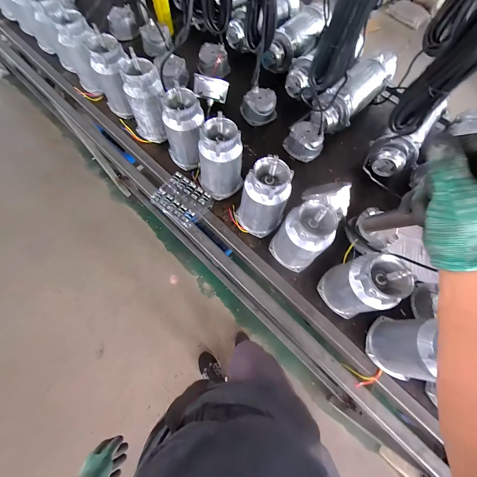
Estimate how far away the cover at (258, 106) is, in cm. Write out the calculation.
Opposite edges: (258, 86), (258, 126)
Physical size ≈ 15.6 cm
Size in the image = 126 - 86 = 40 px
Focal length ≈ 230 px
Distance from the camera = focal length * physical size / size in the image = 230 * 15.6 / 40 = 89.7 cm
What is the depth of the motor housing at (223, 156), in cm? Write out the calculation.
Opposite edges: (220, 112), (220, 200)
Physical size ≈ 26.2 cm
Size in the image = 200 - 112 = 88 px
Distance from the camera = focal length * physical size / size in the image = 230 * 26.2 / 88 = 68.5 cm
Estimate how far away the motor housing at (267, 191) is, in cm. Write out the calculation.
Opposite edges: (277, 156), (251, 234)
Physical size ≈ 22.8 cm
Size in the image = sqrt((277 - 251)^2 + (234 - 156)^2) = 82 px
Distance from the camera = focal length * physical size / size in the image = 230 * 22.8 / 82 = 64.0 cm
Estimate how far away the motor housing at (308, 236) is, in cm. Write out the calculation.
Opposite edges: (277, 261), (332, 206)
Physical size ≈ 20.2 cm
Size in the image = sqrt((332 - 277)^2 + (261 - 206)^2) = 78 px
Distance from the camera = focal length * physical size / size in the image = 230 * 20.2 / 78 = 59.6 cm
